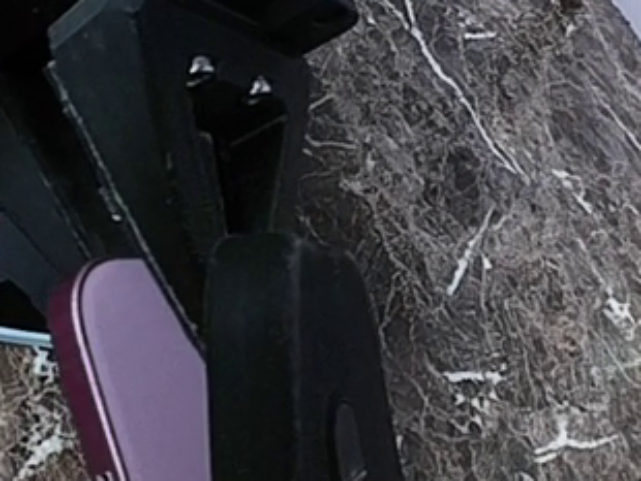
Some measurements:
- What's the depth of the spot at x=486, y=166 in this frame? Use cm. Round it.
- The spot at x=486, y=166 appears at a camera distance of 50 cm.
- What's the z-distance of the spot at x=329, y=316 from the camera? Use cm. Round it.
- Seen from the camera, the spot at x=329, y=316 lies at a depth of 10 cm.
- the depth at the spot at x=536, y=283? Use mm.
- The spot at x=536, y=283 lies at roughly 453 mm from the camera.
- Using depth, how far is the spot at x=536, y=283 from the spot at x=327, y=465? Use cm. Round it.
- The distance of the spot at x=536, y=283 from the spot at x=327, y=465 is about 39 cm.
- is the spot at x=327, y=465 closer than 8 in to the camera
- yes
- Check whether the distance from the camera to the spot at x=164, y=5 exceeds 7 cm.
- yes
